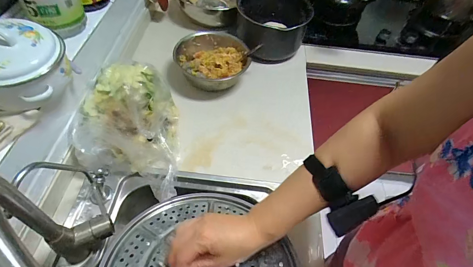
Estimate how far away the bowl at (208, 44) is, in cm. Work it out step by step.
Edges: (172, 59), (251, 59)
Actual size ~ 23.3 cm
Size in pixels = 251 - 172 = 79 px
Focal length ~ 270 px
Depth = focal length * actual size / size in pixels = 270 * 23.3 / 79 = 79.6 cm
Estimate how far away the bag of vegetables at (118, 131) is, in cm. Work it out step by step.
Edges: (155, 68), (156, 198)
Actual size ~ 30.5 cm
Size in pixels = sqrt((156 - 155)**2 + (198 - 68)**2) = 130 px
Depth = focal length * actual size / size in pixels = 270 * 30.5 / 130 = 63.3 cm
